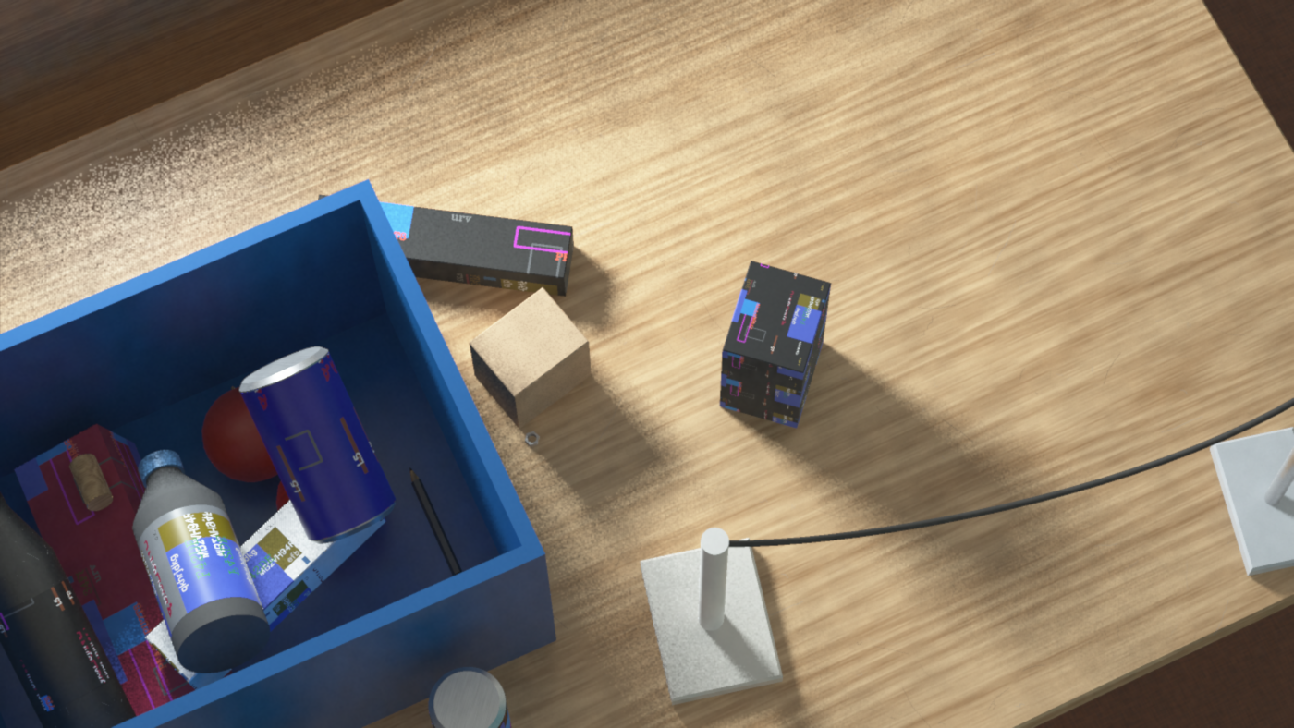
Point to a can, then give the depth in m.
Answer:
[318,445], 2.048 m

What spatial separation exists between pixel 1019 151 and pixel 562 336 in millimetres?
402

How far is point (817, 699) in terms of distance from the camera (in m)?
2.210

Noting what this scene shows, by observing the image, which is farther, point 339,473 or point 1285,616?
point 1285,616

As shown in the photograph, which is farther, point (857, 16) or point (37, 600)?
point (857, 16)

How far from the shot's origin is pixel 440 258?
229.1 cm

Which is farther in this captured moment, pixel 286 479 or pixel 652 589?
pixel 652 589

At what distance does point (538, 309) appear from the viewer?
2.239 m

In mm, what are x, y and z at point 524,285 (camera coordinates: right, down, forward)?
(-93, -59, 2311)

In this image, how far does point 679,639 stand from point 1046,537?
28.4 centimetres

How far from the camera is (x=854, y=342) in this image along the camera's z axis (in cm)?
230.6

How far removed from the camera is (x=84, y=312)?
2082 millimetres

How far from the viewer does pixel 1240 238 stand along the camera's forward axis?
233.4cm

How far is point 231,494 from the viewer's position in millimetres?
2264

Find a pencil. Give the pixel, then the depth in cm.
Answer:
[435, 524], 224.8 cm

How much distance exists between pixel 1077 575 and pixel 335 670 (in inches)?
22.19

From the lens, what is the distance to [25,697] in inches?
87.08

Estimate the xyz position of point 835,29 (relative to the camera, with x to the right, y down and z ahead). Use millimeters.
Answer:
(148, -264, 2398)

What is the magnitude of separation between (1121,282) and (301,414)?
2.176 feet
